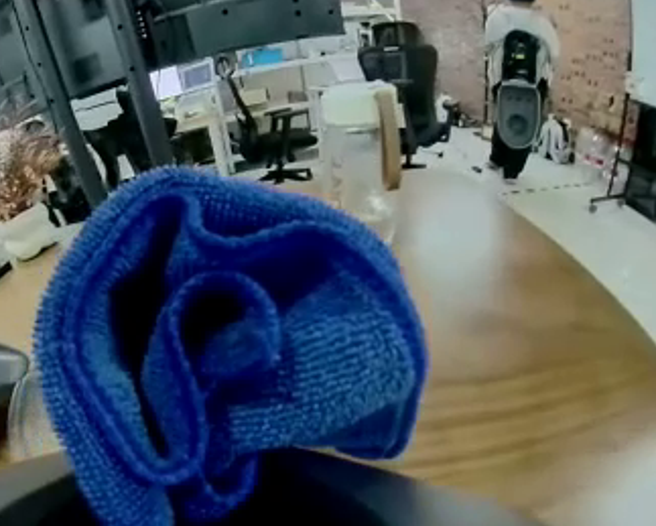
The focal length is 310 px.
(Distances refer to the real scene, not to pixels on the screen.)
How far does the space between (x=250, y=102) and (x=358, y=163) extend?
2.75 meters

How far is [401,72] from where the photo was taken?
73.08 inches

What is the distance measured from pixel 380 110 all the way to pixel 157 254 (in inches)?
9.60

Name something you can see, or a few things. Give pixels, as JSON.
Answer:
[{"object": "cloth", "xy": [224, 332]}]

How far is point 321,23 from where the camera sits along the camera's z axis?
61.0 centimetres

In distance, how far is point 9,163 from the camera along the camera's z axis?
0.29 m

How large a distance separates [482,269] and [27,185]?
635mm

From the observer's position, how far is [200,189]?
0.06 metres

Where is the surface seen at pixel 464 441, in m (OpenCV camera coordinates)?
(0.086, 0.099, 0.173)

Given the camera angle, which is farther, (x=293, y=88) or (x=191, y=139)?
(x=293, y=88)

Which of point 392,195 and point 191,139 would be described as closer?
point 392,195

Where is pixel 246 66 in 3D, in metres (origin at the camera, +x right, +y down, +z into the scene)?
(-0.613, -1.844, 2.571)

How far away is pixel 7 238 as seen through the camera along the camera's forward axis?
1.058 ft

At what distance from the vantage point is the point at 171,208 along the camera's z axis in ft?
0.19

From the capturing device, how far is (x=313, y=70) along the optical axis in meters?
3.00

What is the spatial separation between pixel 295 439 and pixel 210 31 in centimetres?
76.6

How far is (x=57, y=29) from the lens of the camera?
43.9 centimetres

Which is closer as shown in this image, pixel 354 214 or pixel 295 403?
pixel 295 403
